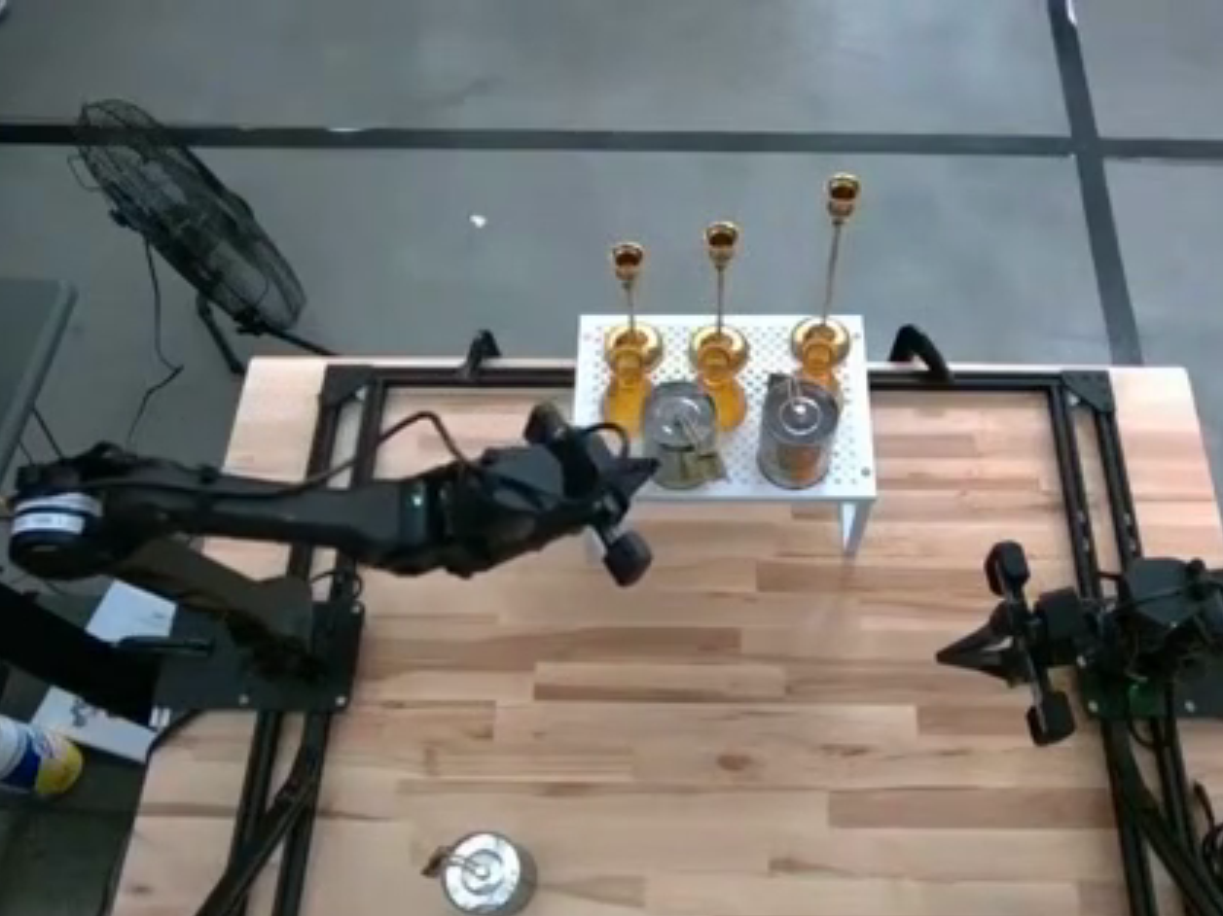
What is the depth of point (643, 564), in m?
0.817
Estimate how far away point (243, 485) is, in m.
0.703
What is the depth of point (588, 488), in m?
0.782
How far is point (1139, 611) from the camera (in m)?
0.795
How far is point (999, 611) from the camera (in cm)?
87.2
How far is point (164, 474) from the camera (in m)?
0.675
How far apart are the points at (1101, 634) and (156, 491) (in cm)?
79.0
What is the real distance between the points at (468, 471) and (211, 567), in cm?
29.5
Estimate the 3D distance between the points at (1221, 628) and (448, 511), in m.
0.691
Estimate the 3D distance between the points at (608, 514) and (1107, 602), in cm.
47.0
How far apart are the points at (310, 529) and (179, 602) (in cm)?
19.6
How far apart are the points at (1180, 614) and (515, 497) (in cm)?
55.6
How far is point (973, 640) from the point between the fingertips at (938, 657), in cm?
3.6
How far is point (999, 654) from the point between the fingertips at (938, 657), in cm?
5.6
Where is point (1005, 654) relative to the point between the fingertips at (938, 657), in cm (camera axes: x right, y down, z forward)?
5.6, -0.6, -2.3
